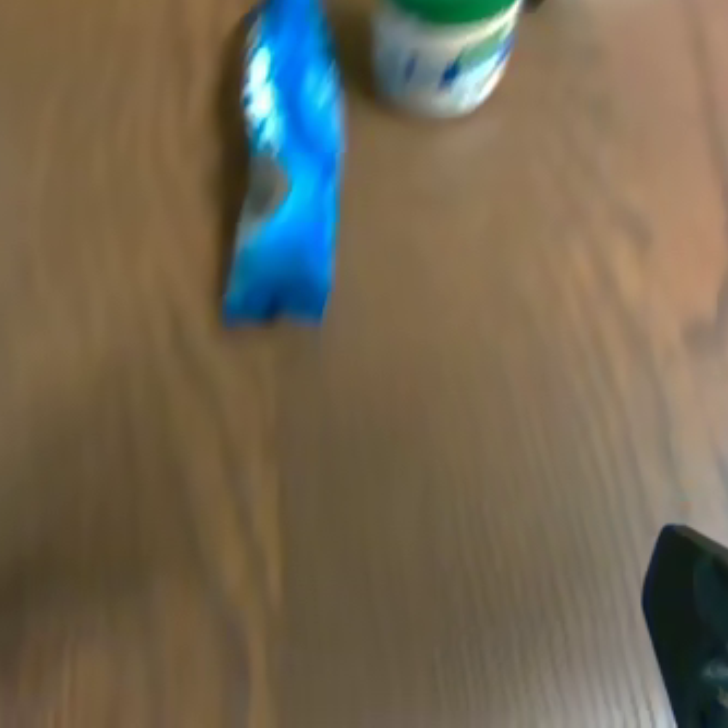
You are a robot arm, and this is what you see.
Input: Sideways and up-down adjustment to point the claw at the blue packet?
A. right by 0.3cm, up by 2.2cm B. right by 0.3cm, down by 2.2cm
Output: A. right by 0.3cm, up by 2.2cm
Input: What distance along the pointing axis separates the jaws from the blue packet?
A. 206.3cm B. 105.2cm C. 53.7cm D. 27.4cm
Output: D. 27.4cm
